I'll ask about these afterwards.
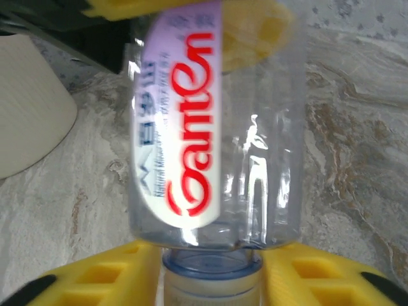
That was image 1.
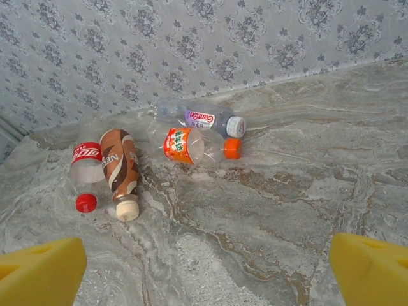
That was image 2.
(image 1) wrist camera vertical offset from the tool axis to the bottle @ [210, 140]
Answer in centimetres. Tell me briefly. 5cm up in the tool frame.
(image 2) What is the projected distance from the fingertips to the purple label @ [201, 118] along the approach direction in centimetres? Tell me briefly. Around 31cm to go.
